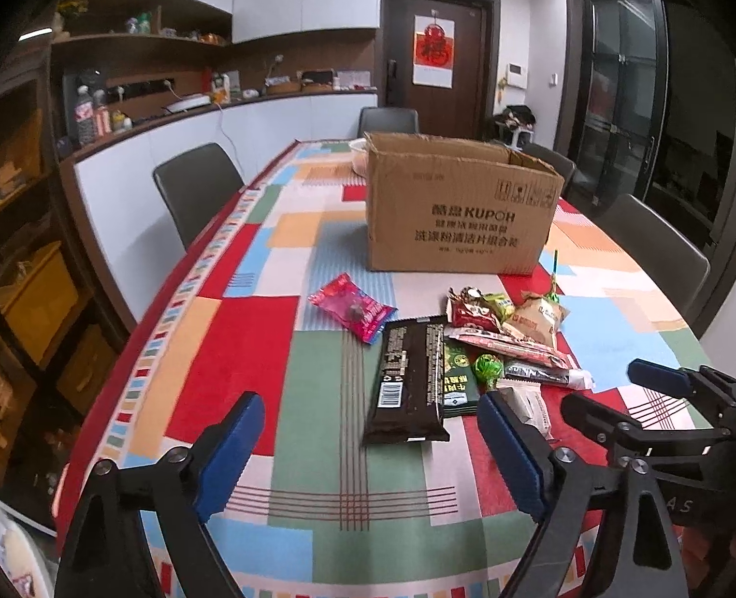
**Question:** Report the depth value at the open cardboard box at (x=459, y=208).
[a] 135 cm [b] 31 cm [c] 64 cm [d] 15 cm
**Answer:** b

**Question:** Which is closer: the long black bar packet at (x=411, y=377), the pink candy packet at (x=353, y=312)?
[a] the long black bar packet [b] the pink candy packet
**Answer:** a

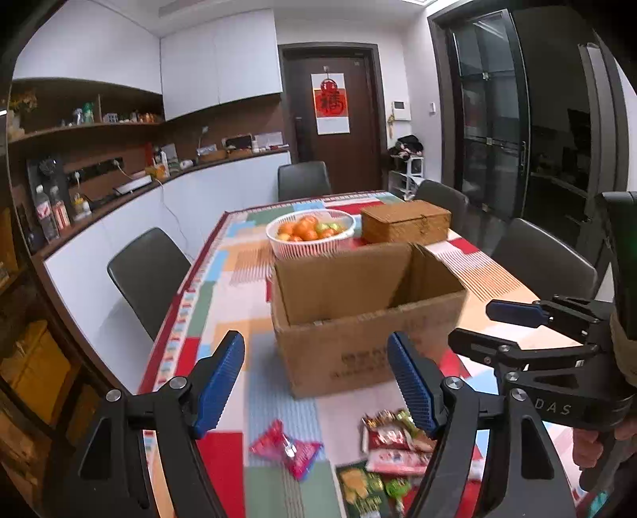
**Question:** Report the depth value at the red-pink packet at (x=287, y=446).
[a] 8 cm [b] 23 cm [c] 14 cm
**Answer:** b

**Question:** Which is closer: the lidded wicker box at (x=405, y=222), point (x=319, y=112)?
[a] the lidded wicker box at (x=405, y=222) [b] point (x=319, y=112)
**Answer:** a

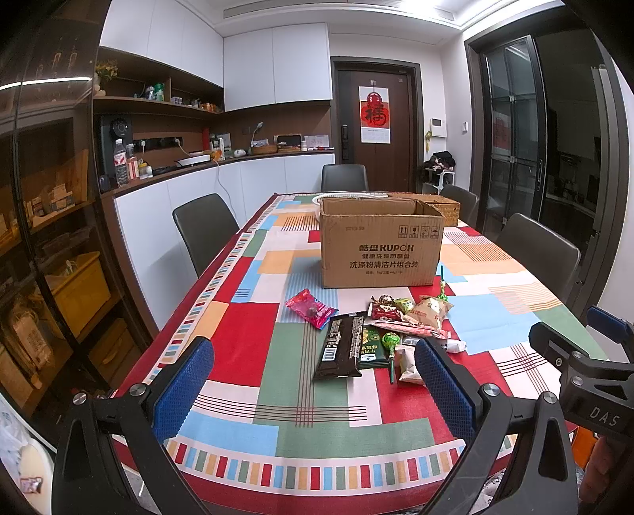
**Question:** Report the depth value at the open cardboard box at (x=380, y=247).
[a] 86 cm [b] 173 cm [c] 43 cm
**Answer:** c

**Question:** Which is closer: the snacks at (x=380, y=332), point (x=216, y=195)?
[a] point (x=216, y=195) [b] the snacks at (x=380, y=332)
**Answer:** b

